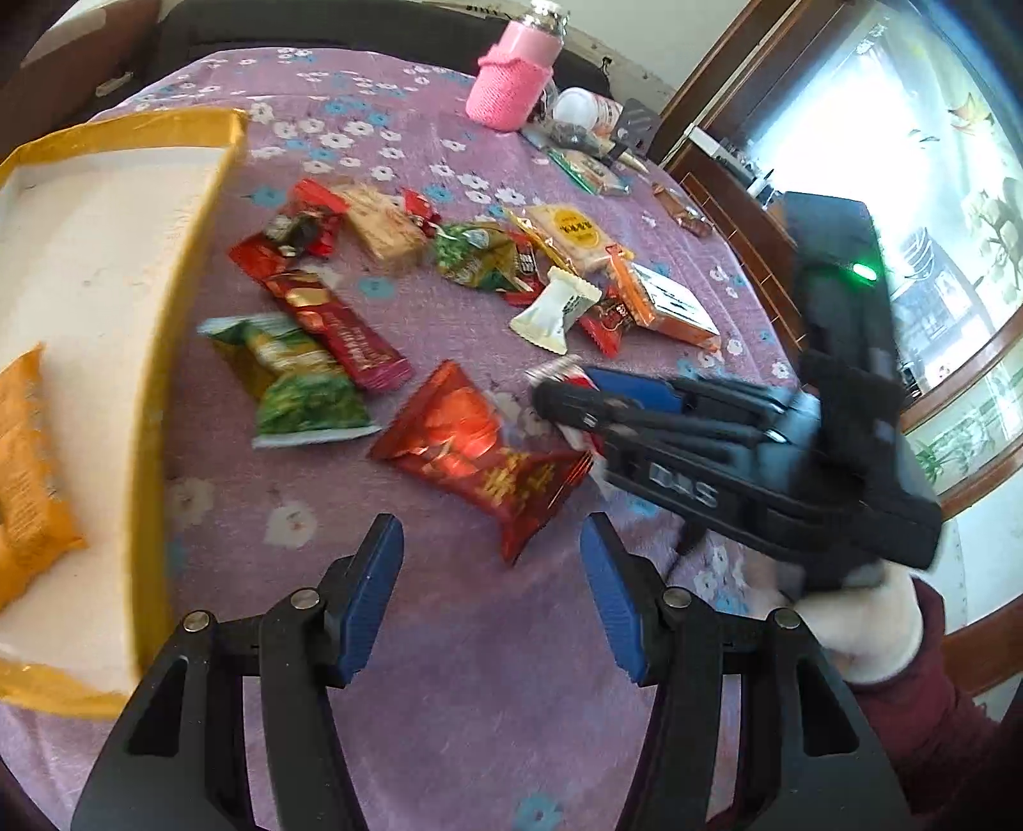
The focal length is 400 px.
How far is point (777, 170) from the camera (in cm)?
87.2
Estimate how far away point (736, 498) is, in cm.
8.4
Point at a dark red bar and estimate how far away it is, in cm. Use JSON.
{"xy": [338, 332], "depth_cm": 14.8}
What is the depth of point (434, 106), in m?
0.362
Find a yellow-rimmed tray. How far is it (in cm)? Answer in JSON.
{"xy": [186, 269], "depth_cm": 10.5}
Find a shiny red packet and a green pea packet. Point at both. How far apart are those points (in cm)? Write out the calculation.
Shiny red packet: at (485, 456), depth ≈ 14.0 cm
Green pea packet: at (295, 383), depth ≈ 11.6 cm
Gap across the image ≈ 6.6 cm
Depth gap = 14.0 - 11.6 = 2.4 cm
Straight-line distance = √(gap across the image² + depth gap²) = √(6.6² + 2.4²) = 7.0 cm
